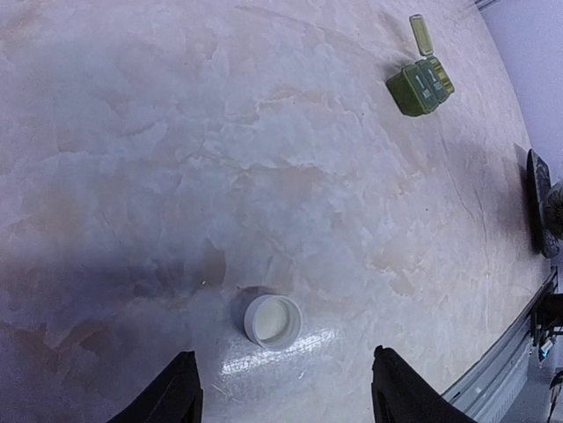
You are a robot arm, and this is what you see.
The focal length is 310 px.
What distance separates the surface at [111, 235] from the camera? About 4.5 in
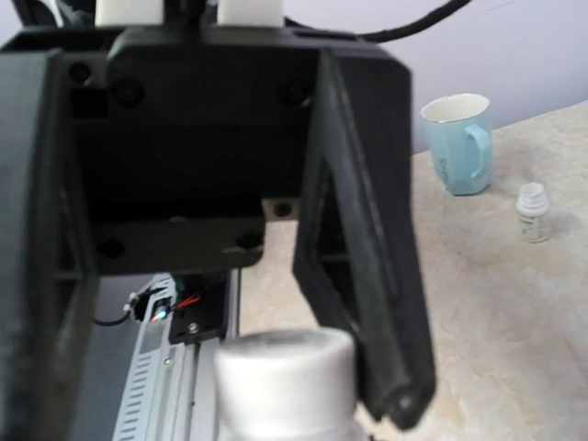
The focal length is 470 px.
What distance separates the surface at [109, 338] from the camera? About 22.4 in
